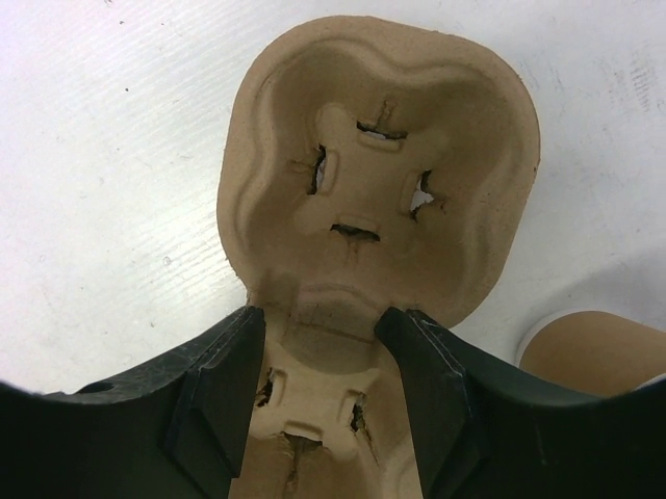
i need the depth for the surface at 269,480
Depth: 18.7 cm.
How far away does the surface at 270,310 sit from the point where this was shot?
Approximately 15.7 cm.
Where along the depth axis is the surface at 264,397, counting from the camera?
20.9 cm, roughly.
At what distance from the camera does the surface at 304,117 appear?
The depth is 16.6 cm.
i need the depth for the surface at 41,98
Close to 20.9 cm.
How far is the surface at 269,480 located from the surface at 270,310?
Roughly 8.8 cm in a straight line.
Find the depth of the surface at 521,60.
19.1 cm or so.
